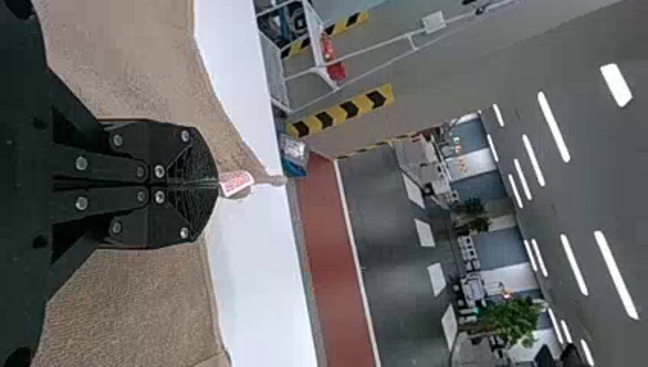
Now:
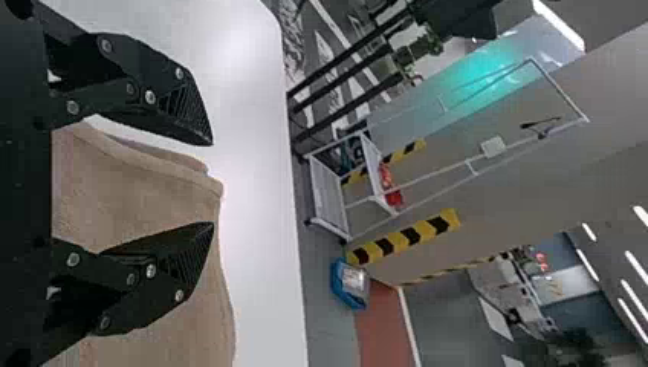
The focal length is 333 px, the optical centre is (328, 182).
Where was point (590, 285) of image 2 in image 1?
[491, 165]
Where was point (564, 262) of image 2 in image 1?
[475, 145]
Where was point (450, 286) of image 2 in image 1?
[377, 162]
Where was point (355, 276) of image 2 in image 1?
[296, 147]
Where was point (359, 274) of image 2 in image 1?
[300, 145]
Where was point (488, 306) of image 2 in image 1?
[408, 180]
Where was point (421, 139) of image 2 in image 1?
[364, 12]
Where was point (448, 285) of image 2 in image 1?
[376, 160]
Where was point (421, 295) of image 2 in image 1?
[353, 169]
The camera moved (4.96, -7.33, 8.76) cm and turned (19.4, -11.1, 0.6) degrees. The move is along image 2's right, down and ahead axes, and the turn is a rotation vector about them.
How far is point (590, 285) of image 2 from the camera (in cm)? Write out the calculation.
Same point in image 1: (491, 165)
Lens distortion: small
Corrected for the turn = (491, 165) rotated by (-19.4, 11.1, -0.6) degrees = (591, 284)
Parallax in x = 591 - 590 = 1 px, too small to triangulate
Estimated depth ~ 1008.6 cm
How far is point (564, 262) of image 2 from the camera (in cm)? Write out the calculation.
Same point in image 1: (475, 145)
Lens distortion: small
Corrected for the turn = (475, 145) rotated by (-19.4, 11.1, -0.6) degrees = (565, 260)
Parallax in y = 260 - 262 = -2 px, too small to triangulate
Estimated depth ~ 1043.9 cm
